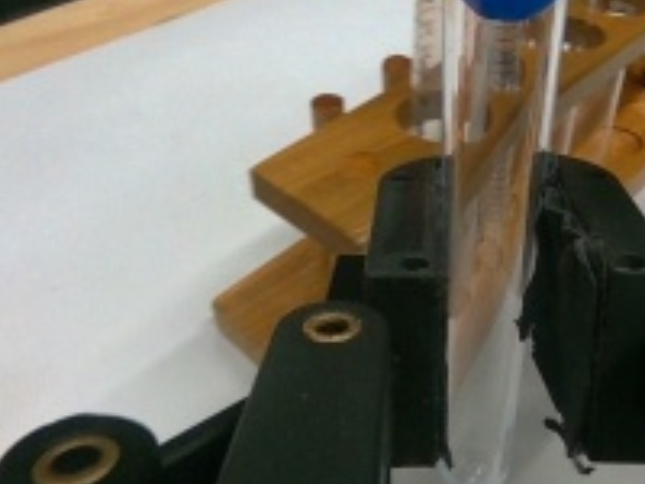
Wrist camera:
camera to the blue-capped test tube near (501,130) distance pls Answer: 6.9 cm
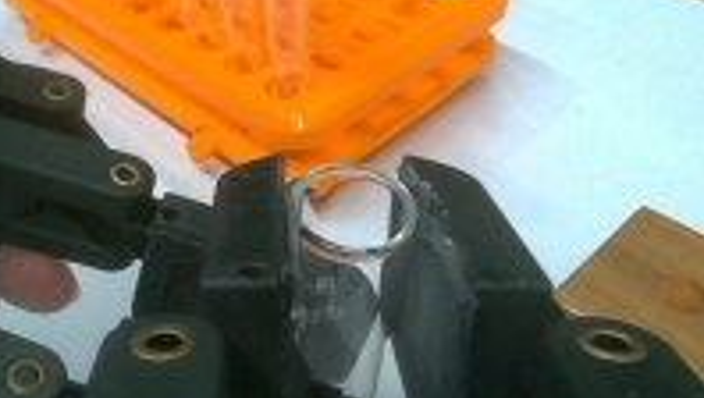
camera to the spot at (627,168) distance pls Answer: 30.6 cm
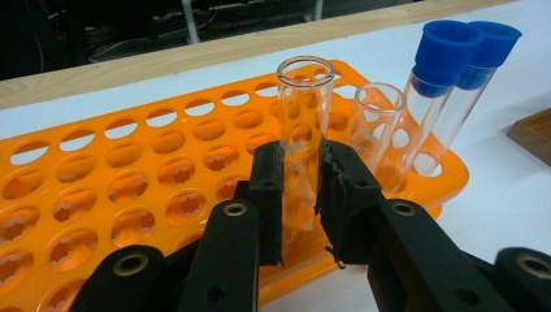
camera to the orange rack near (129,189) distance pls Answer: 13.4 cm
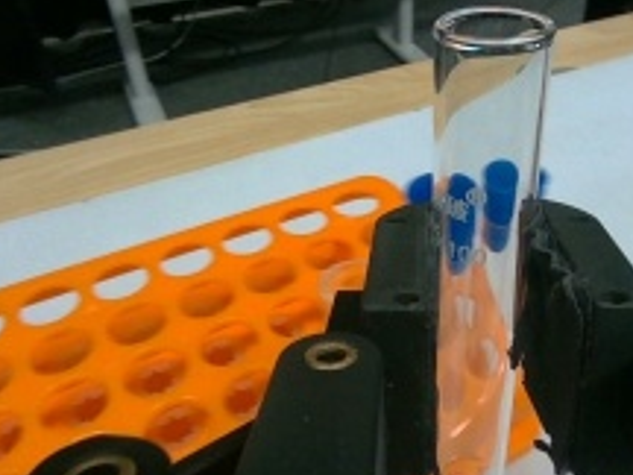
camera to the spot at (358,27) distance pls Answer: 206.4 cm
